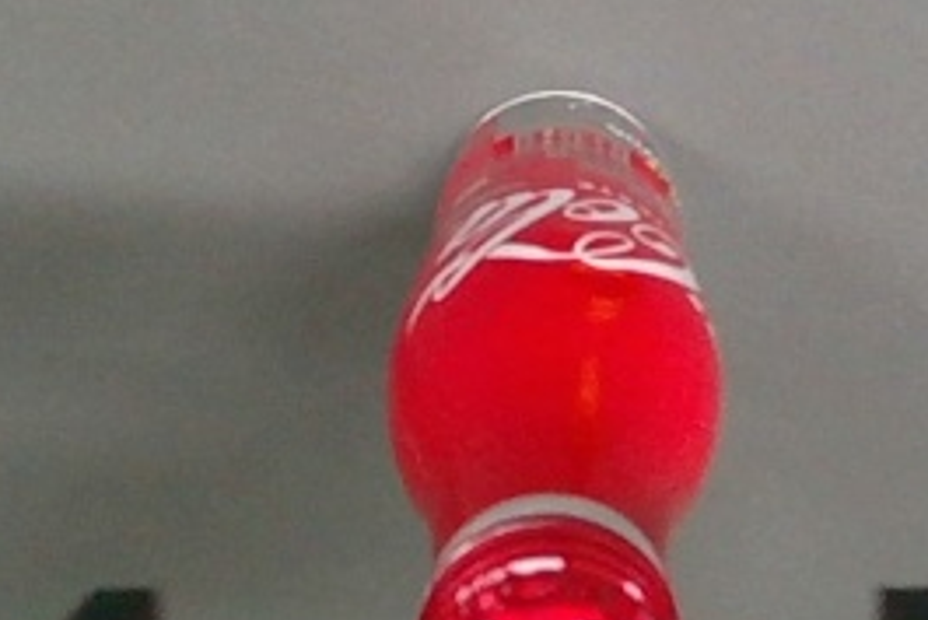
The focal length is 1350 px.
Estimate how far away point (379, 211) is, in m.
0.311
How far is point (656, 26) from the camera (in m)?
0.303
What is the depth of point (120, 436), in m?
0.322
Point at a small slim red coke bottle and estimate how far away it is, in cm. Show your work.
Position in the image: (551, 355)
Opposite edges: (397, 458), (709, 458)
Size in pixels = 709 - 397 = 312 px
Physical size ≈ 4.3 cm
Distance from the camera = focal length · physical size / size in pixels = 1350 · 4.3 / 312 = 18.6 cm
